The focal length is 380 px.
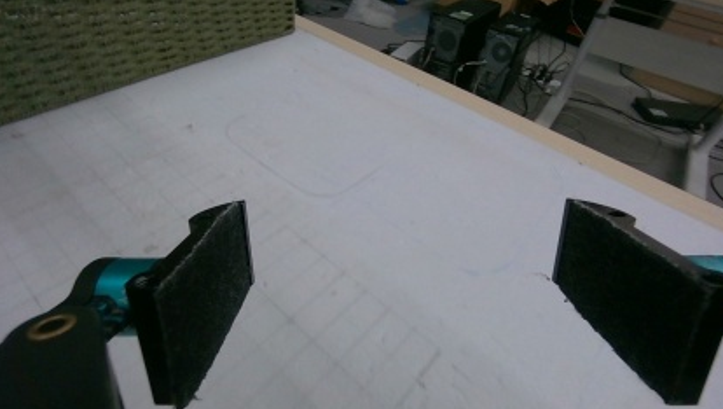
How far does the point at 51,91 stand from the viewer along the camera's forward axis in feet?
1.124

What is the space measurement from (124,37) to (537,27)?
5.728 feet

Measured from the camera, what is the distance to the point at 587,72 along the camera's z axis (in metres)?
2.139

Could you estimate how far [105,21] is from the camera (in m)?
0.350

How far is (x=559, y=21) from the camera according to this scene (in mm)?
2315

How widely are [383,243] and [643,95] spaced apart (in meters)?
2.347

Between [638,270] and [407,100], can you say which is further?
[407,100]

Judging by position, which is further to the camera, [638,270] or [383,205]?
[383,205]

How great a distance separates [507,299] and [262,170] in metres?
0.214

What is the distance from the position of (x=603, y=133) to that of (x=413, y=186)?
5.701 feet

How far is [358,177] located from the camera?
0.327m

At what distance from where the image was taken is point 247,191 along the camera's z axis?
30.1 cm

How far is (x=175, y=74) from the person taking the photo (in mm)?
421

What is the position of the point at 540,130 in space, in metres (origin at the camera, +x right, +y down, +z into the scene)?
(0.204, -0.085, 0.431)

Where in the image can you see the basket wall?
[124, 41]

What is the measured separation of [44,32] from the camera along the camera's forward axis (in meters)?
0.320

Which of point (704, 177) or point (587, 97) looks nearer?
point (704, 177)

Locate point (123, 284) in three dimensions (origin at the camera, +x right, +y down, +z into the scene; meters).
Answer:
(-0.044, 0.015, 0.070)
